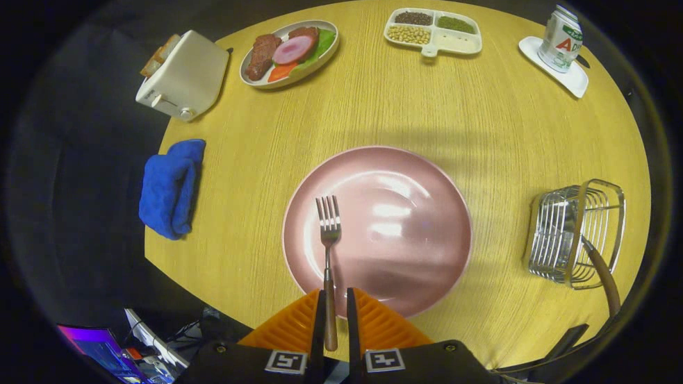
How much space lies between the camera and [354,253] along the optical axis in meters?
0.233

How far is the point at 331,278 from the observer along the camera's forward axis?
0.210m

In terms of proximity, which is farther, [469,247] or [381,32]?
[381,32]

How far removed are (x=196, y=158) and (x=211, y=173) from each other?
0.049 meters

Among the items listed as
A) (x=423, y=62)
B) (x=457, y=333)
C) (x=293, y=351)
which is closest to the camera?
(x=293, y=351)

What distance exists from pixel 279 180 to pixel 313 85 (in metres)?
0.178

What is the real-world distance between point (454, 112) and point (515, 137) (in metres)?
0.088

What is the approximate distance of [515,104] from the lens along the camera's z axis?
20.4cm

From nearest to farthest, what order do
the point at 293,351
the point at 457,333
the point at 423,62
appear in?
the point at 293,351, the point at 457,333, the point at 423,62

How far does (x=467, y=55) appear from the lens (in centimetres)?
23.7

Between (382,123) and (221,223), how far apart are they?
29.0cm

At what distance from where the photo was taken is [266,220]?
287 millimetres

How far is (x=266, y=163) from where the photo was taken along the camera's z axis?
30.5 cm

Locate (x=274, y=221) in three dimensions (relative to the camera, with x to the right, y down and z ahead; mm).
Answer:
(-88, 44, 283)

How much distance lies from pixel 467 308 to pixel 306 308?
0.187 meters

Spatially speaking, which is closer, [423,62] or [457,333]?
[457,333]

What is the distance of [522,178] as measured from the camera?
0.192 meters

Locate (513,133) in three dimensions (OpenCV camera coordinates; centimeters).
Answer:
(21.0, -8.3, 20.2)

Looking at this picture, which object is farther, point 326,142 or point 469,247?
point 326,142

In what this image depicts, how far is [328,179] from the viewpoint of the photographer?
24.8 cm

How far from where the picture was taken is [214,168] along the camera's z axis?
343mm

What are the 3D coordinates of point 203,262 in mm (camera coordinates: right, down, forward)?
(-241, 139, 317)

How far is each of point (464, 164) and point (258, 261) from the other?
0.964 ft
